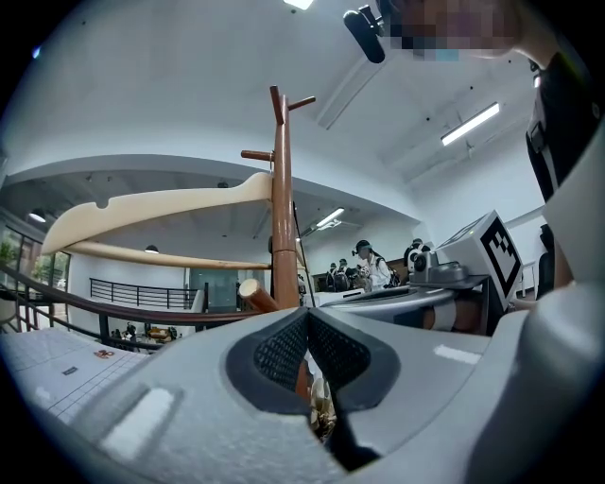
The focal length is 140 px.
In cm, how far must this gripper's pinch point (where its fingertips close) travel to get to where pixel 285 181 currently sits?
18.7

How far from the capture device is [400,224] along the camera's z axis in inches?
130.85

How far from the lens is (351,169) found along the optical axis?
1.806m

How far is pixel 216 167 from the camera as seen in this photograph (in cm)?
101.4

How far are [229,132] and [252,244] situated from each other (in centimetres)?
459.3

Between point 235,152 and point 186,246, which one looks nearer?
point 235,152

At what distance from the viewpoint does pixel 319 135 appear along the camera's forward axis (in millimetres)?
1727

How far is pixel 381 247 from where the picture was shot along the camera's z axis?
3867mm

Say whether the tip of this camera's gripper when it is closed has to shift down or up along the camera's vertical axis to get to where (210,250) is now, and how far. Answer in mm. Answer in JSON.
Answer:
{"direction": "down", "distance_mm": 324}

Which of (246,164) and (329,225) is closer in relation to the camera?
(246,164)

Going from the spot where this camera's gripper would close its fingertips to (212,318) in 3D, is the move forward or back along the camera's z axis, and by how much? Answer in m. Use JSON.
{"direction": "forward", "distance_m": 0.635}

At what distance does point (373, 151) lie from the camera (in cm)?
222.8

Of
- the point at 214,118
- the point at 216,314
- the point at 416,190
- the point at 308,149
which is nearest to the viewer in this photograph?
the point at 216,314

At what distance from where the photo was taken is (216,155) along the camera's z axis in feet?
3.178

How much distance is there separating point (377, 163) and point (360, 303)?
2958mm

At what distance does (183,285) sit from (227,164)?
5692 mm

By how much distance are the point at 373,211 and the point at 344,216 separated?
6.212 ft

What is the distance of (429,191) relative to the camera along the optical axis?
2.502m

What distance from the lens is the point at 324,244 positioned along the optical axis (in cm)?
560.7

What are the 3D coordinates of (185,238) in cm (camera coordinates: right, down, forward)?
(-404.6, -2.6, 406.6)

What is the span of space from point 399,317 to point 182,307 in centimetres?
604.2

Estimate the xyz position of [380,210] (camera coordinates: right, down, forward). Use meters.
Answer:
(1.208, -0.461, 2.067)

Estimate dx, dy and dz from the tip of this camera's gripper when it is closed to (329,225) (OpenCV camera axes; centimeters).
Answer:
(76.6, -47.9, 414.2)

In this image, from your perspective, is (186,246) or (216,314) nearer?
(216,314)

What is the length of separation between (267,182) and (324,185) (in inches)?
53.47

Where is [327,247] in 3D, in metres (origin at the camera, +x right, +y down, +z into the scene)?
(0.928, 0.304, 5.521)

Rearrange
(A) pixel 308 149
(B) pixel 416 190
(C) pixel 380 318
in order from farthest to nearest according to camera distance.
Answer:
(B) pixel 416 190 → (A) pixel 308 149 → (C) pixel 380 318
